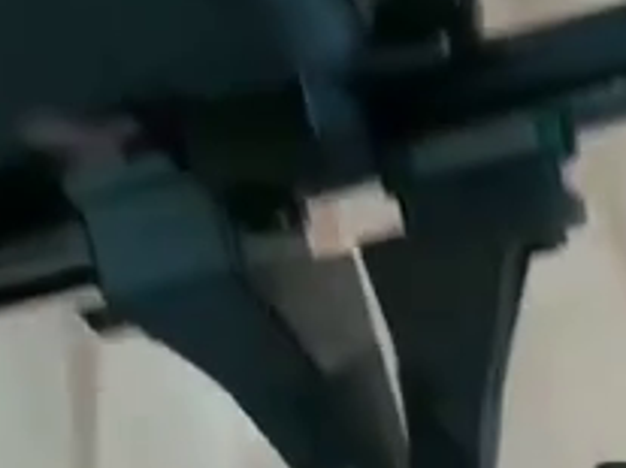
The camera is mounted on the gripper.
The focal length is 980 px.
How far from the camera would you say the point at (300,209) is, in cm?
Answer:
15.5 cm.
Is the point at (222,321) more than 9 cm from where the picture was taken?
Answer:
Yes.
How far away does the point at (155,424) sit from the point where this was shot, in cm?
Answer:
31.2 cm.
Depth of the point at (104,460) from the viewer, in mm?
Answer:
304 mm.
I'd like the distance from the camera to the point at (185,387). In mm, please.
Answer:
320 mm.
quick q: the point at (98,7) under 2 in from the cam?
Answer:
No.
